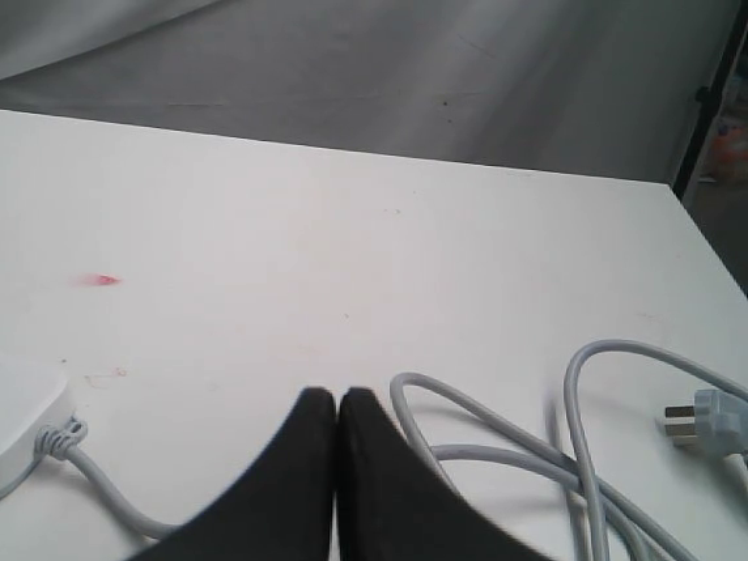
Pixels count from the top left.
Is the plug at column 706, row 421 sitting left or right of the fingertips?
right
How far forward of the tool tip is the plug at column 706, row 421, along the tool axis in cm?
20.1 centimetres
